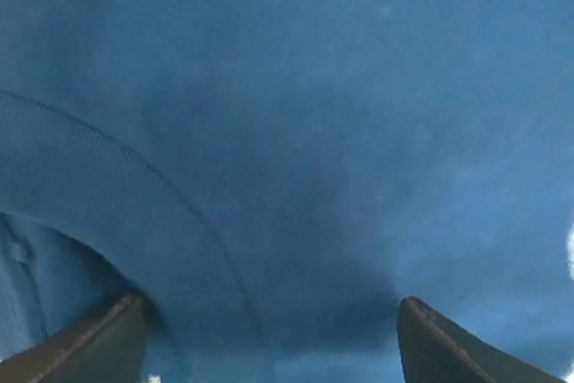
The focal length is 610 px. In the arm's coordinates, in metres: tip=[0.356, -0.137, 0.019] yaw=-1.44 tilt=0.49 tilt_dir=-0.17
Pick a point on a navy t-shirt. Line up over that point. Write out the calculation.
Navy t-shirt: at (281, 99)
Where the gripper would land: (266, 308)
Gap right in the picture ≈ 0.003 m
Gap up in the picture ≈ 0.052 m
Picture right, in the arm's axes = (cos(yaw), sin(yaw)) = (cos(-1.44), sin(-1.44)) = (0.130, -0.991)
Picture up, in the arm's axes = (-sin(yaw), cos(yaw)) = (0.991, 0.130)
Move = gap right × picture right + gap up × picture up = 0.003 × (0.130, -0.991) + 0.052 × (0.991, 0.130) = (0.052, 0.004) m
Target = tip + move = (0.356, -0.137) + (0.052, 0.004) = (0.408, -0.133) m
Length of the move = √(0.052² + 0.004²) = 0.052 m
Lined up before moving (within 0.02 m)? 0.052 ≥ 0.02, so no
